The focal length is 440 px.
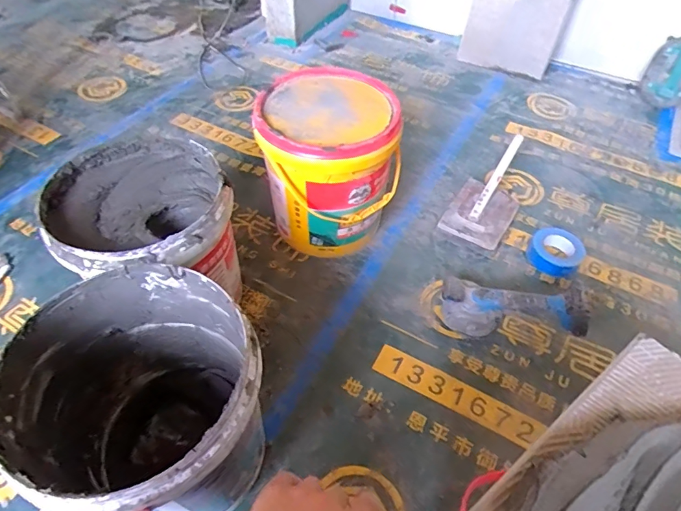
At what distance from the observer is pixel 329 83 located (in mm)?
1042

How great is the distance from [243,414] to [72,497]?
183 mm

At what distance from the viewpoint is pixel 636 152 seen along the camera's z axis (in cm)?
142.5

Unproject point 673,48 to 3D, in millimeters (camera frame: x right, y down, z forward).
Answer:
(1159, -721, 1542)

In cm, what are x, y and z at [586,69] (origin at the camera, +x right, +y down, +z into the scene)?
(94.6, -71.6, 170.2)

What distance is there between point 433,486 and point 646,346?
0.437m

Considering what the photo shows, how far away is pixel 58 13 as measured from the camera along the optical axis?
1.412m

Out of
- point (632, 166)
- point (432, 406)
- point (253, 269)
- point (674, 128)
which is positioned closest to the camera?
point (432, 406)

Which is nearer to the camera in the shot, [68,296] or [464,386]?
[68,296]

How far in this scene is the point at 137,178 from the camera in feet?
2.855

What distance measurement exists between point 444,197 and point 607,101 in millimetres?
825

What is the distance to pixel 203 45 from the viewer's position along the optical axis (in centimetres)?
184.1

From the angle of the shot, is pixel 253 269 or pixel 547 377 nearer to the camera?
pixel 547 377

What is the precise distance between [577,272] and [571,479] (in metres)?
0.782

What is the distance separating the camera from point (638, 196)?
1.269 meters

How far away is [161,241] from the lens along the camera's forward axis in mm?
685

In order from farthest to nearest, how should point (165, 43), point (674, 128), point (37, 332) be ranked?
point (165, 43) > point (674, 128) > point (37, 332)

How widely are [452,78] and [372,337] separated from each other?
1.149m

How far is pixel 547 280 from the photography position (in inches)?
43.26

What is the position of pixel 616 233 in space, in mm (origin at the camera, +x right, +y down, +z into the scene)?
(740, -58, 1187)

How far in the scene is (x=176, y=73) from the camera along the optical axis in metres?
1.580

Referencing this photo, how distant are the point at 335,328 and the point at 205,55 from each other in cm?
137.6

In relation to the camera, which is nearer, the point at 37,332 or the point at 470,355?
the point at 37,332
